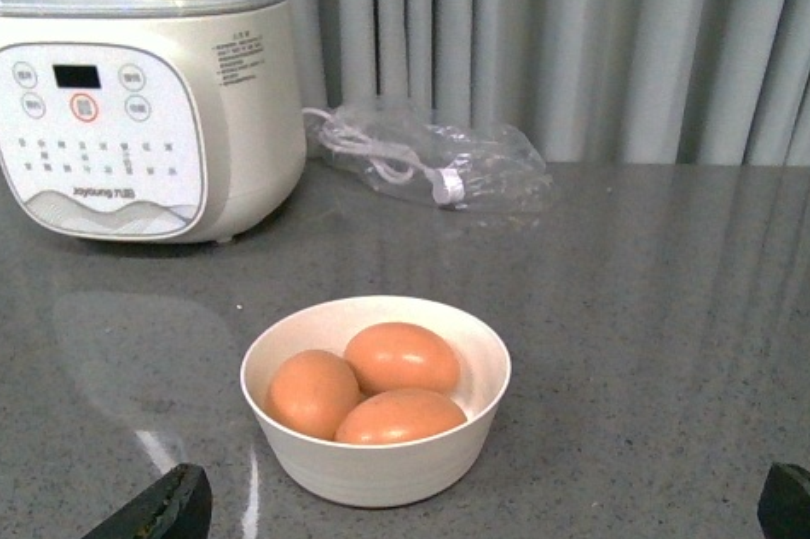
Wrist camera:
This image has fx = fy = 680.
The left-right offset of the round white bowl @ 377,463 with respect to the end effector is 0.9 inches to the left.
Only counting the approach direction, the round white bowl @ 377,463 is forward of the fingertip plane by 5.0 inches.
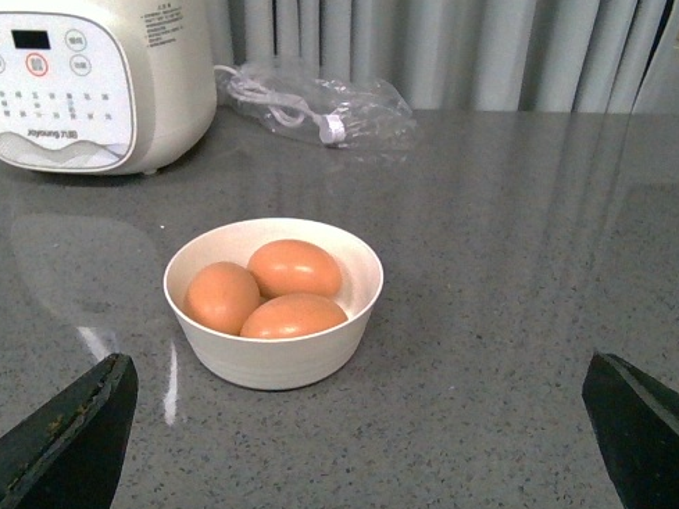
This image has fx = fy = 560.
The left-right offset of the egg @ 222,296 with respect to the end effector is 2.1 inches to the left.
Only counting the approach direction, the egg @ 222,296 is forward of the fingertip plane by 6.5 inches.
